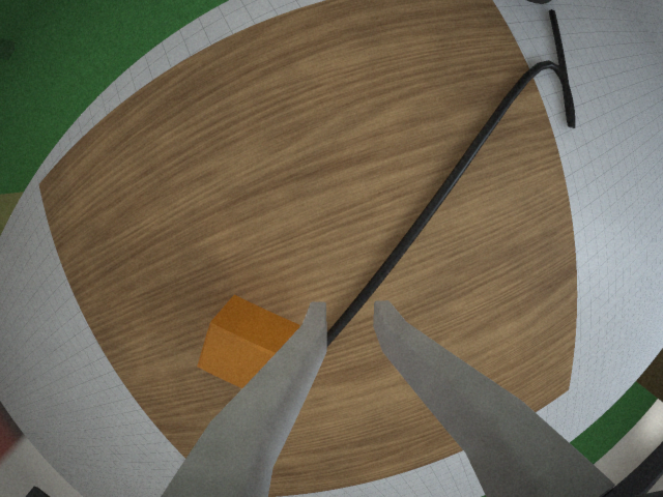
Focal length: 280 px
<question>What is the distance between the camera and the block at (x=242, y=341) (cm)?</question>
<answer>Roughly 11.8 cm</answer>
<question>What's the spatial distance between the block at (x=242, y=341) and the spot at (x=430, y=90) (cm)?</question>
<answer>Roughly 16.2 cm</answer>
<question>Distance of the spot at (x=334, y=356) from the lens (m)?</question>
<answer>Roughly 0.163 m</answer>
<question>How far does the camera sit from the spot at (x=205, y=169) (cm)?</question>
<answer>Roughly 14.0 cm</answer>
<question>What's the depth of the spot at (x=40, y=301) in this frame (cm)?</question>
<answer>Roughly 15.8 cm</answer>
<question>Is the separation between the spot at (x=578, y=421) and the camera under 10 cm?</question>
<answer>No</answer>
